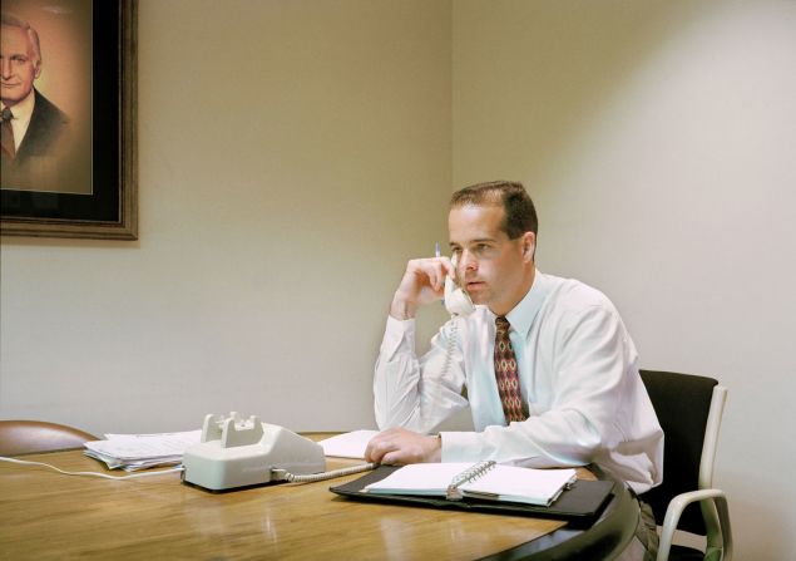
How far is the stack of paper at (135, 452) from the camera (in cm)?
157.1
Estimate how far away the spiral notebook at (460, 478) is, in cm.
120.6
